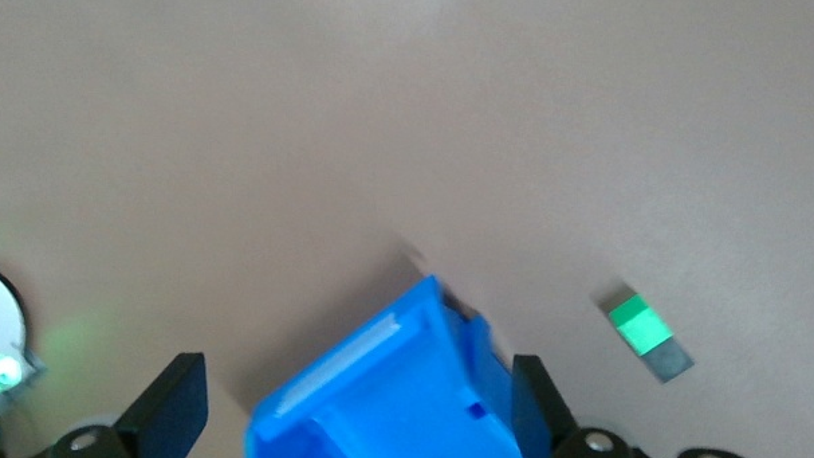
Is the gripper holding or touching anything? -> The blue bin sits between the gripper's fingers, but it's not clear whether they are touching it.
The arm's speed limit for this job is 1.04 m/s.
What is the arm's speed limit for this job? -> The arm's speed limit is 1.04 m/s.
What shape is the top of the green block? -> Roughly square
Say whether the green cube at pixel [637, 327] is less than 100 cm from the pincer tips. -> Yep.
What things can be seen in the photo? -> Blue bin, green block, black gripper fingers, part of a round white object with a green light
from the fingertips, is the bin at pixel [362, 368] under 20 cm away -> Nope.
